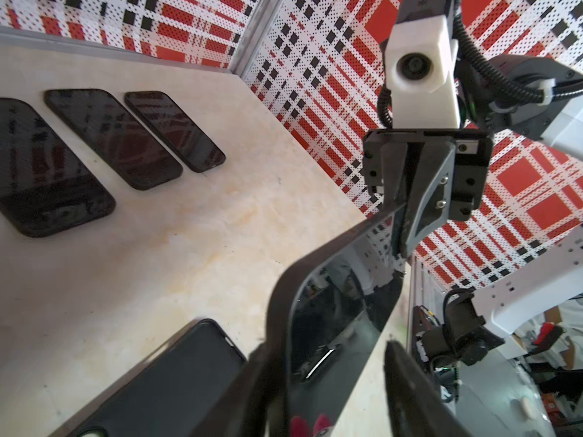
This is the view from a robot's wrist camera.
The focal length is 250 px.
Q1. If the glossy black phone located at [55, 188] were pushed farther away from the gripper in the camera view, which side of the gripper would it end up on, left or right?
A1. left

Q2. Turning the photo 90 degrees so its left edge becomes the bottom, would the glossy black phone located at [55, 188] be above or below the gripper?
A2. below

